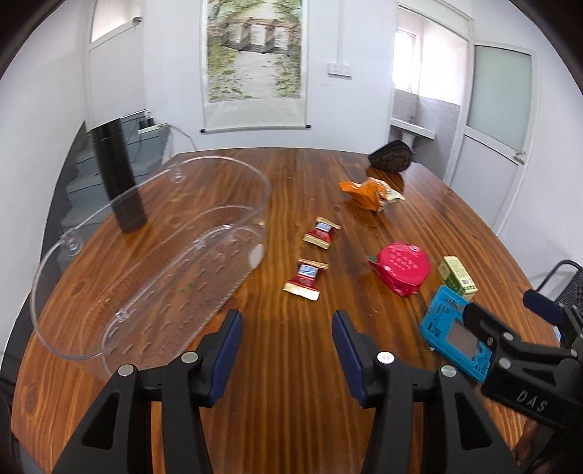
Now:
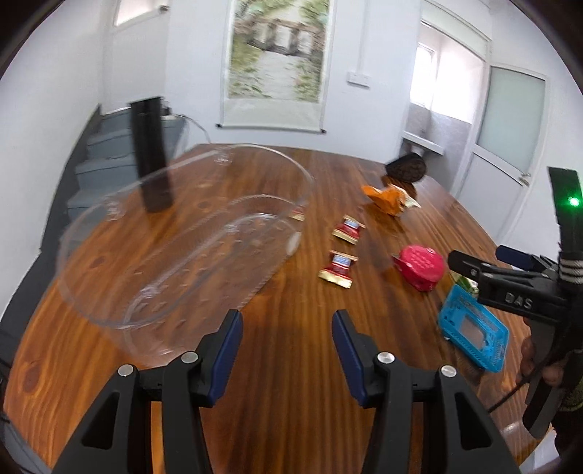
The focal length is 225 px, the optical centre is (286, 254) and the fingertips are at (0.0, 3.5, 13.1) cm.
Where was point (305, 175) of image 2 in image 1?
[263, 182]
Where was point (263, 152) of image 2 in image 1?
[226, 162]
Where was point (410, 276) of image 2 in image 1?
[389, 280]
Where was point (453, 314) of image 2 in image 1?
[440, 320]
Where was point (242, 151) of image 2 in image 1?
[207, 162]
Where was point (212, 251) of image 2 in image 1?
[178, 270]
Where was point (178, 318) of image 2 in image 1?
[145, 341]
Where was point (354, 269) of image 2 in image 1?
[324, 278]
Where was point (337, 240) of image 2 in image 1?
[309, 246]
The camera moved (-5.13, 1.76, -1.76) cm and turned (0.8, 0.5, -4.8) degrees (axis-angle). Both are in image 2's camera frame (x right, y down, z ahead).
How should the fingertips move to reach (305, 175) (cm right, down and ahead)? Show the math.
In image 1: (263, 182)
Lens distortion: small
With the camera's turn undone = (263, 182) rotated by (-0.8, -0.5, 4.8) degrees = (267, 184)
Parallax in x = 267 - 305 = -38 px
Pixels from centre = 267 - 286 = -19 px
Depth = (focal length · move right - pixels from centre · move ahead) / parallax = (225 · (-5.13) - (-19) · (-1.76)) / (-38) = (-1154.25 - 33.44) / (-38) = -1187.69 / (-38) = 31.3 cm
Right of the camera ≈ 2.7 cm
Down from the camera ≈ -11.5 cm
From the fingertips = (right, down, depth) - fingertips = (2.7, -11.5, 31.3) - (0.0, 3.5, 13.1) = (2.7, -15.0, 18.2) cm
Between the fingers? no
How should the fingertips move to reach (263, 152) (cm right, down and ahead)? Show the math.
In image 1: (226, 162)
Lens distortion: too large to triangulate
Estimated depth ≈ 31.1 cm
Right of the camera ≈ -3.5 cm
Down from the camera ≈ -15.3 cm
From the fingertips = (right, down, depth) - fingertips = (-3.5, -15.3, 31.1) - (0.0, 3.5, 13.1) = (-3.5, -18.8, 18.0) cm
Between the fingers? no
